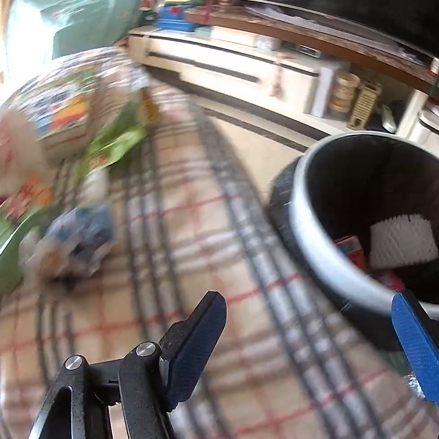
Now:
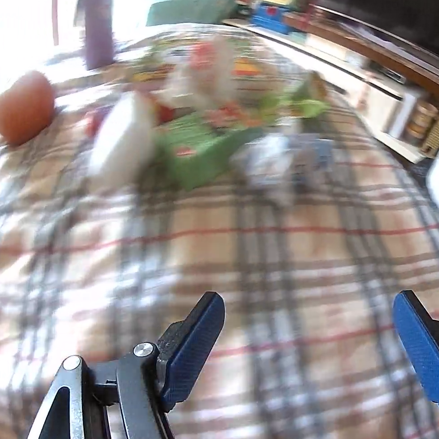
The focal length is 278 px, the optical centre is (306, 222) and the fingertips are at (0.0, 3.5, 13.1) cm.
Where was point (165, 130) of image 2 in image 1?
out of view
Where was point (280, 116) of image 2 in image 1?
[92, 168]
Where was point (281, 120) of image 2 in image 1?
[91, 174]
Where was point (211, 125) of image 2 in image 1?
[11, 218]
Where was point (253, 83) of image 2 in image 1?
[71, 131]
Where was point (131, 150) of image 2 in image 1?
out of view
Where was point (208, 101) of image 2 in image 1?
[16, 182]
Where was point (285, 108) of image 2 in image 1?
[95, 157]
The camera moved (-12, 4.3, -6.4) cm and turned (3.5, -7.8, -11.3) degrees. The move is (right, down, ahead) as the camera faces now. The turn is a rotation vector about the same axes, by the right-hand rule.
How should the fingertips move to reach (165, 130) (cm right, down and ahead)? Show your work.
Match in image 1: out of view, so can't triangulate
Depth by eye ≈ 18.4 cm
Right of the camera ≈ -10.7 cm
Down from the camera ≈ -7.0 cm
From the fingertips = (right, down, depth) − fingertips = (-10.7, -7.0, 18.4) − (0.0, 3.5, 13.1) = (-10.7, -10.5, 5.3) cm
Between the fingers? no
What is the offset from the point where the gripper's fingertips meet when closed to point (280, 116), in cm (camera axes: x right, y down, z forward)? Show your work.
Match in image 1: (92, 168)
Lens distortion: too large to triangulate
Depth by eye ≈ 27.4 cm
Right of the camera ≈ -2.7 cm
Down from the camera ≈ -11.1 cm
From the fingertips = (right, down, depth) − fingertips = (-2.7, -11.1, 27.4) − (0.0, 3.5, 13.1) = (-2.7, -14.6, 14.3) cm
Between the fingers? no
